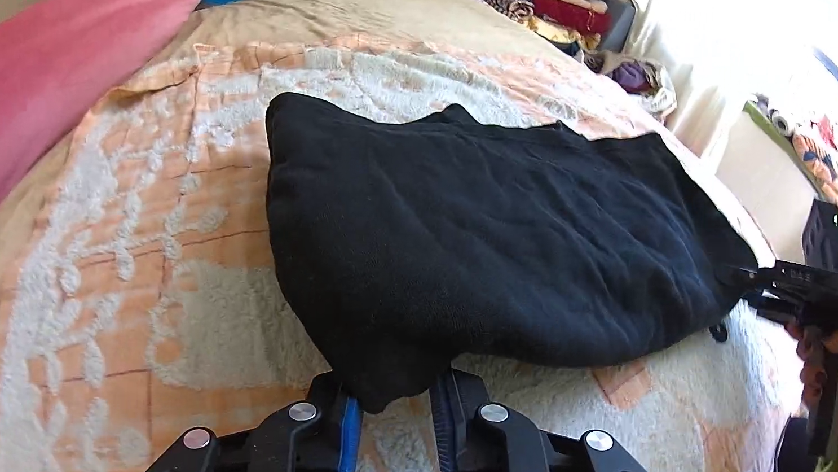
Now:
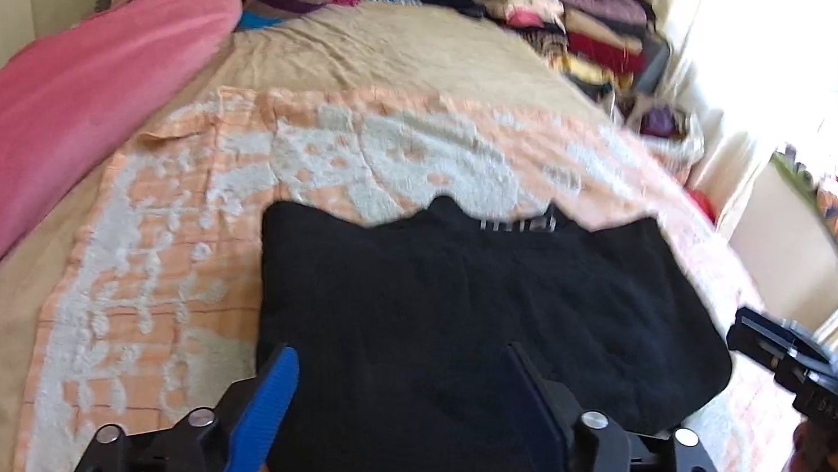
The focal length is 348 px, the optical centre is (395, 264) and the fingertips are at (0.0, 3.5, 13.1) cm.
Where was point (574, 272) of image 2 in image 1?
[589, 170]
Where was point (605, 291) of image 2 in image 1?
[621, 188]
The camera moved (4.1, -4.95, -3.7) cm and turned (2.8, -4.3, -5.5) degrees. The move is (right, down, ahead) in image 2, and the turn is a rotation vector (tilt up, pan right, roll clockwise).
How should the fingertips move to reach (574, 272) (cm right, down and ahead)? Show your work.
Match in image 1: (589, 170)
Lens distortion: too large to triangulate
Depth ≈ 28.1 cm
Right of the camera ≈ 16.0 cm
Down from the camera ≈ 0.7 cm
Offset = (right, down, depth) - fingertips = (16.0, 0.7, 28.1) - (0.0, 3.5, 13.1) = (16.0, -2.8, 15.0) cm
Between the fingers? no
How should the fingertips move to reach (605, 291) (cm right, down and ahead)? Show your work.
Match in image 1: (621, 188)
Lens distortion: too large to triangulate
Depth ≈ 26.8 cm
Right of the camera ≈ 18.6 cm
Down from the camera ≈ 2.4 cm
Offset = (right, down, depth) - fingertips = (18.6, 2.4, 26.8) - (0.0, 3.5, 13.1) = (18.6, -1.1, 13.7) cm
Between the fingers? no
